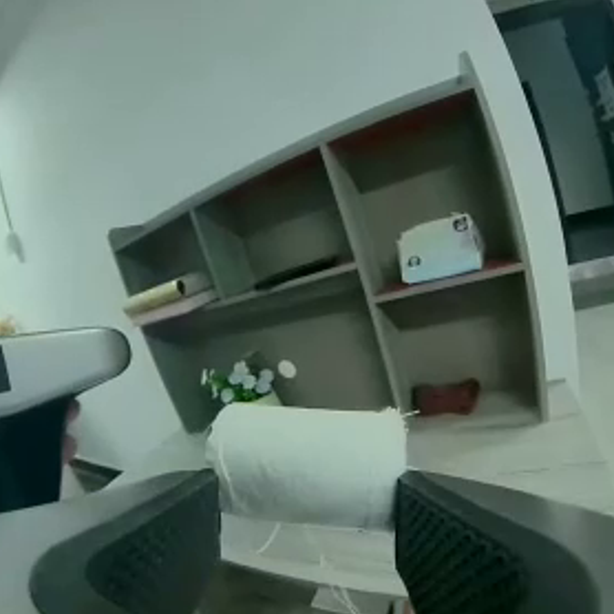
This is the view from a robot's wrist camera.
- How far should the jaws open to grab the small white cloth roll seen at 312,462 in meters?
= 0.029
